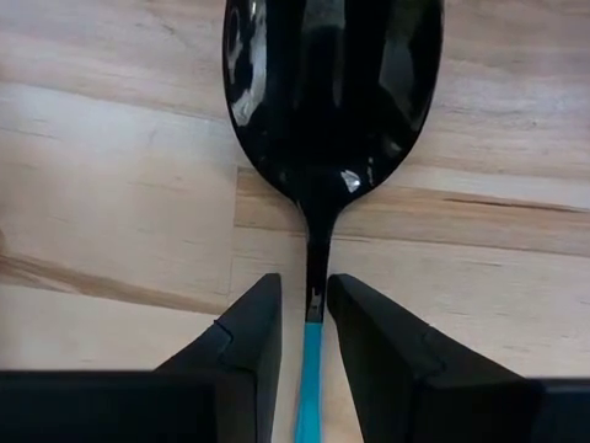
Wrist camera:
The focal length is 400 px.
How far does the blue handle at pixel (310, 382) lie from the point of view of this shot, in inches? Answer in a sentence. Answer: Looking through the camera, the blue handle at pixel (310, 382) is about 4.6 inches away.
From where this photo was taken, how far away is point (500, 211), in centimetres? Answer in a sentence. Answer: Point (500, 211) appears at a camera distance of 10.1 centimetres.
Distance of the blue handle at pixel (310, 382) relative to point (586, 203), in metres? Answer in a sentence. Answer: Going straight from point (586, 203) to the blue handle at pixel (310, 382) covers 0.086 metres.
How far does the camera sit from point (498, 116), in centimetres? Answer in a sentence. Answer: Along the camera's viewing axis, point (498, 116) is 9.2 centimetres out.
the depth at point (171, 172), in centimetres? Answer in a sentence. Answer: From the viewpoint of this photo, point (171, 172) is 10.2 centimetres away.
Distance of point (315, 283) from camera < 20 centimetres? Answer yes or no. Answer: yes
